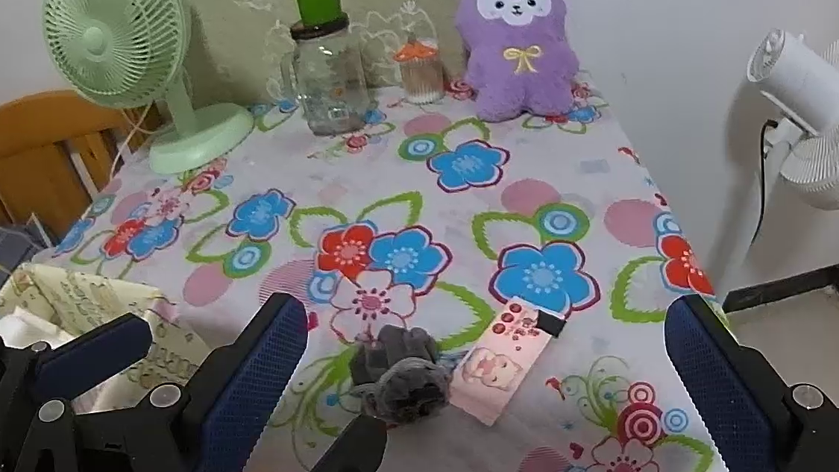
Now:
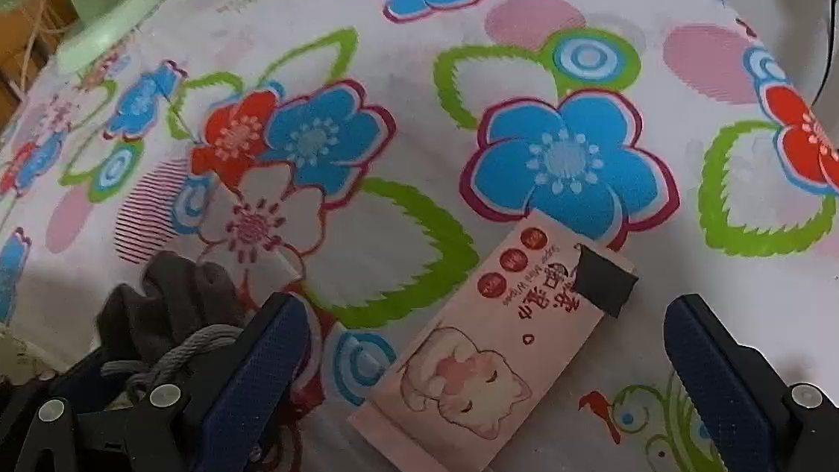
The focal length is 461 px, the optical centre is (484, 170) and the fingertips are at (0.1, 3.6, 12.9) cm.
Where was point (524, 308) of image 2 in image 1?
[514, 336]
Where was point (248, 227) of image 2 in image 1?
[369, 302]
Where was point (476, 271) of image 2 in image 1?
[492, 323]
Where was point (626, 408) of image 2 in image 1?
[567, 385]
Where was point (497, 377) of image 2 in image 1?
[506, 365]
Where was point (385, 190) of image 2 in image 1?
[448, 288]
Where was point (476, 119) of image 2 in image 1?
[496, 255]
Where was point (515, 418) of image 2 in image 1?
[515, 383]
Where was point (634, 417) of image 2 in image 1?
[571, 389]
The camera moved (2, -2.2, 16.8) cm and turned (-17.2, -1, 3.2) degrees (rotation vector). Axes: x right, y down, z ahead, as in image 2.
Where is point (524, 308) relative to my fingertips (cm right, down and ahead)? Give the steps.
In image 1: (514, 336)
Lens distortion: too large to triangulate
Estimated depth ≈ 12.9 cm
Right of the camera ≈ 1.2 cm
Down from the camera ≈ 4.0 cm
From the fingertips = (right, down, depth) - fingertips = (1.2, 4.0, 12.9) - (0.1, 3.6, 12.9) = (1.1, 0.4, 0.0) cm
Would the fingertips close on that exact spot? yes
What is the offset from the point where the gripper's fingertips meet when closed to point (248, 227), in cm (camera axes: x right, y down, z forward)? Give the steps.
In image 1: (369, 302)
Lens distortion: too large to triangulate
Estimated depth ≈ 17.4 cm
Right of the camera ≈ -9.9 cm
Down from the camera ≈ 2.4 cm
From the fingertips = (right, down, depth) - fingertips = (-9.9, 2.4, 17.4) - (0.1, 3.6, 12.9) = (-10.0, -1.2, 4.5) cm
Would the fingertips close on that exact spot? no
